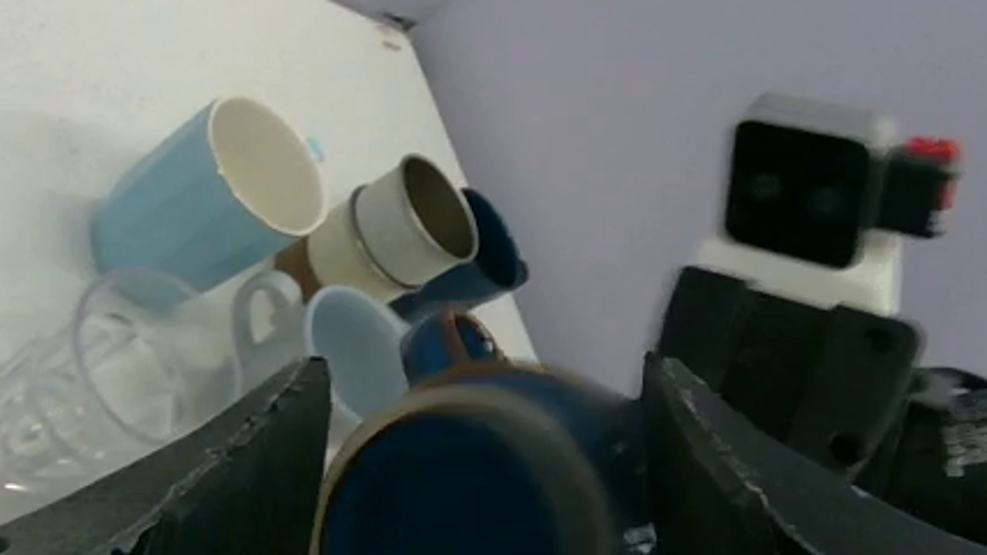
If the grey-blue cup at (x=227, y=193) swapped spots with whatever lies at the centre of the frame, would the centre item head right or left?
Left.
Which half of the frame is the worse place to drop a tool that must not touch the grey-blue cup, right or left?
Left.
